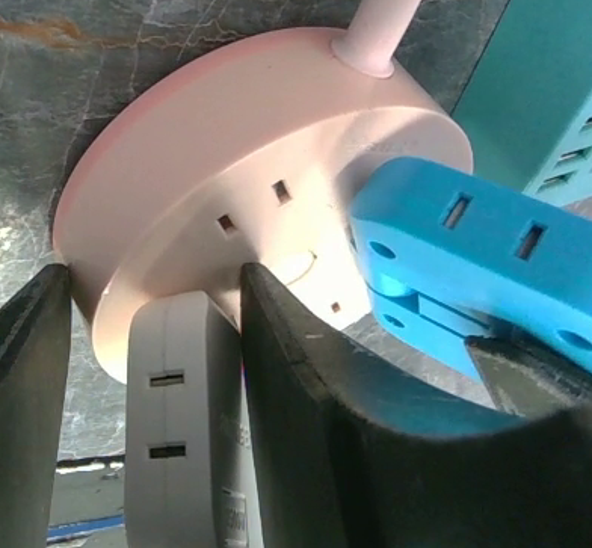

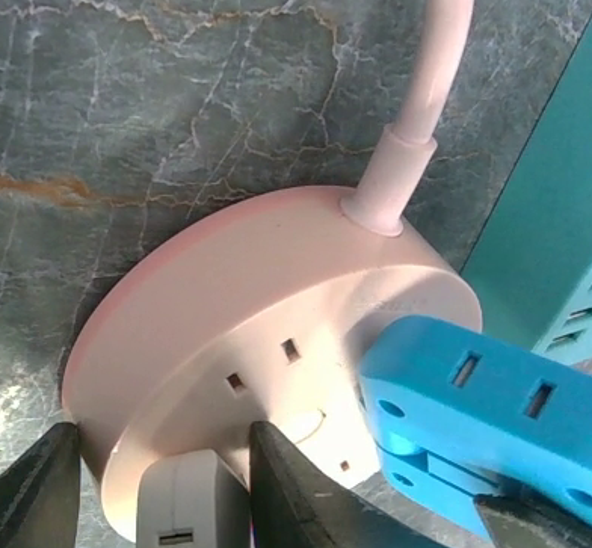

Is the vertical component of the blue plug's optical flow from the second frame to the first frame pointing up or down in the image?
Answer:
Up
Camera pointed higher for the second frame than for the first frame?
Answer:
Yes
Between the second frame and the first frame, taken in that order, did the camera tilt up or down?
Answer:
Down
